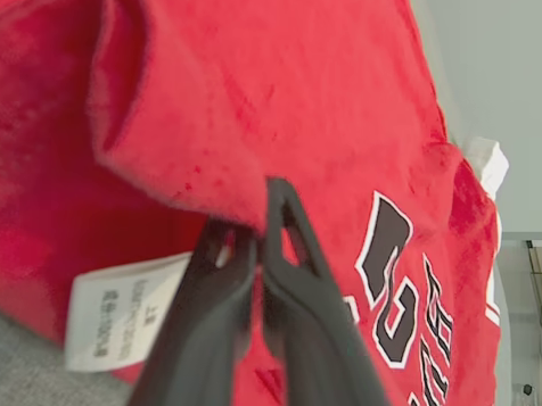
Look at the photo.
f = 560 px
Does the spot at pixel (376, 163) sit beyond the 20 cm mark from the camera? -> yes
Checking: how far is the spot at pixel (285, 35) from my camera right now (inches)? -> Approximately 7.0 in.
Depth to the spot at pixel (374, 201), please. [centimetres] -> The depth is 23.7 cm.
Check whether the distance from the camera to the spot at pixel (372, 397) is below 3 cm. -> no
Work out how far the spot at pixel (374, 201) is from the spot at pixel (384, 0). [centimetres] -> It comes to 9.1 cm.
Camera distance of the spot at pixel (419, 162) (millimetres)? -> It's roughly 289 mm from the lens.
